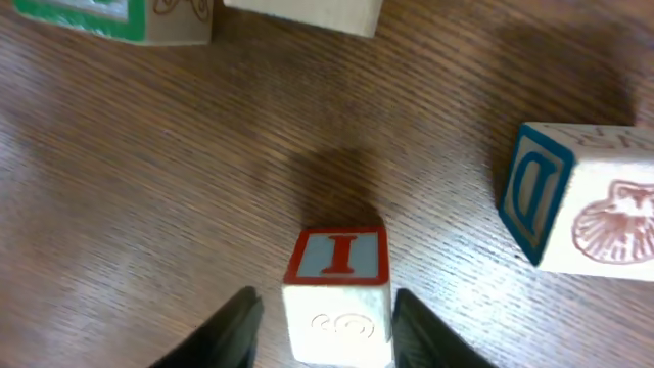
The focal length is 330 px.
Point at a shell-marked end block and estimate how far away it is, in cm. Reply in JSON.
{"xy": [337, 282], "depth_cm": 8.7}
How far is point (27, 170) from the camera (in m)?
0.13
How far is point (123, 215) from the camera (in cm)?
12.7
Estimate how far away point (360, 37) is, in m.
0.09
